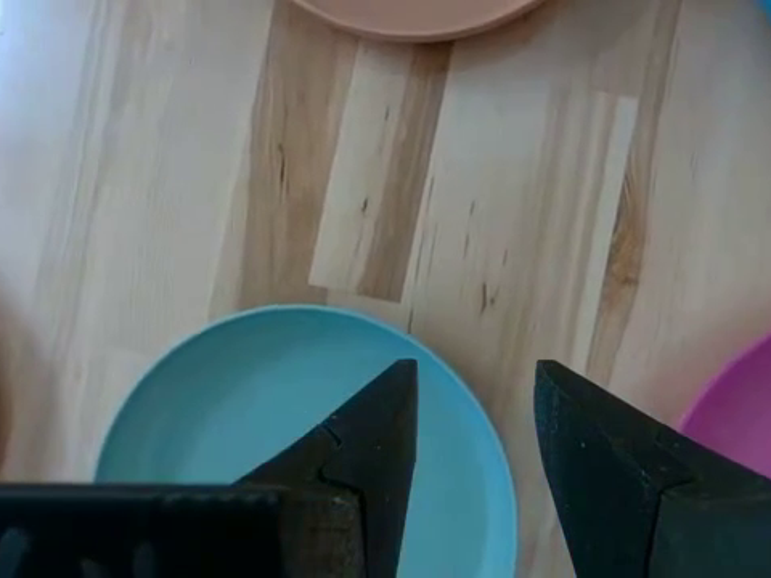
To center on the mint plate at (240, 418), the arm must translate left.
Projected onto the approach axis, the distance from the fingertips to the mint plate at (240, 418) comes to 4.3 inches.
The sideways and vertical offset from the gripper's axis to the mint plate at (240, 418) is 4.0 inches to the left and 3.2 inches down.
